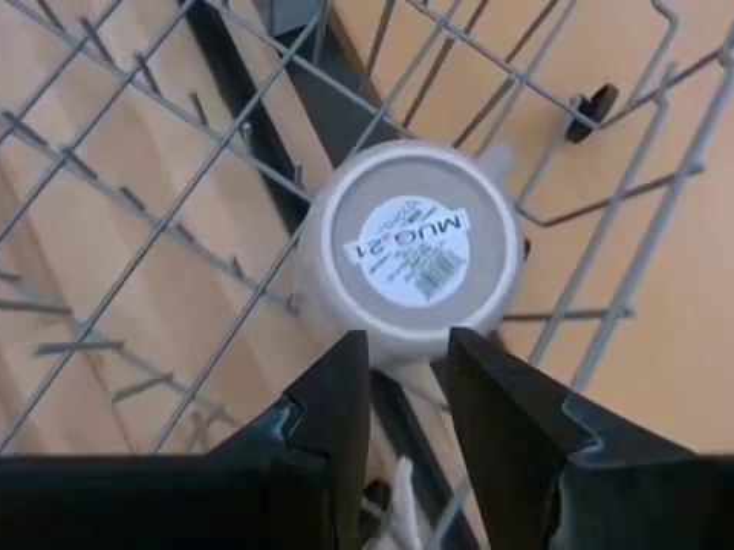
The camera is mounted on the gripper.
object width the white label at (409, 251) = 4.4cm.
